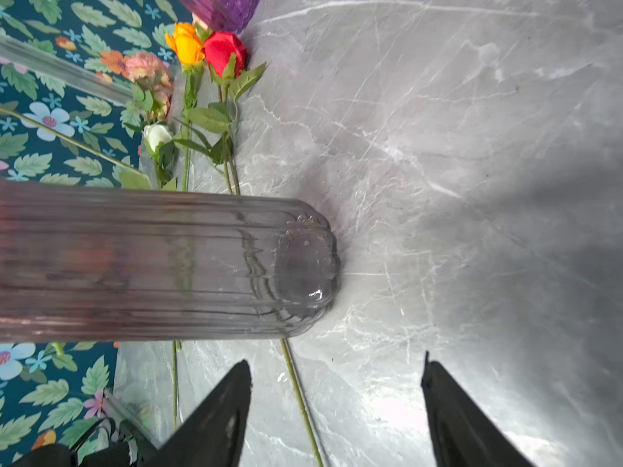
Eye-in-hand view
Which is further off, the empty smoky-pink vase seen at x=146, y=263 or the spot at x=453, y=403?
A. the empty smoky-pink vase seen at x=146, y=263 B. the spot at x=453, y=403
A.

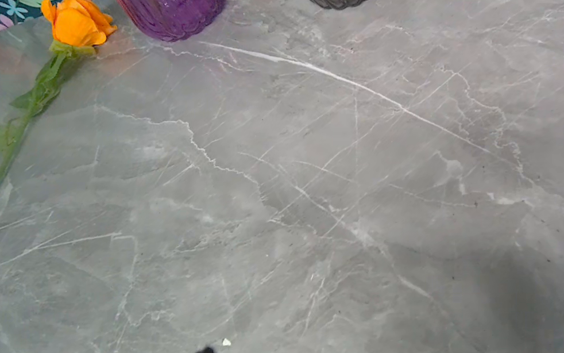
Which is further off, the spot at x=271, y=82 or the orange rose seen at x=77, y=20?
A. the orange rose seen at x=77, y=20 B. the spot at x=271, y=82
A.

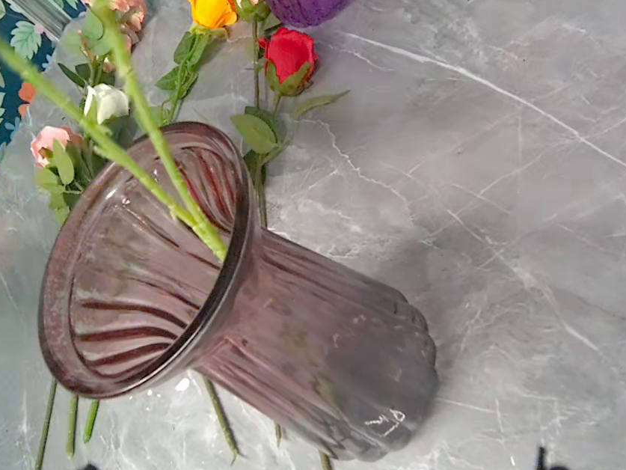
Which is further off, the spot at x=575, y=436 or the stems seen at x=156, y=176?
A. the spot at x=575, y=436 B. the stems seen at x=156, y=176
A.

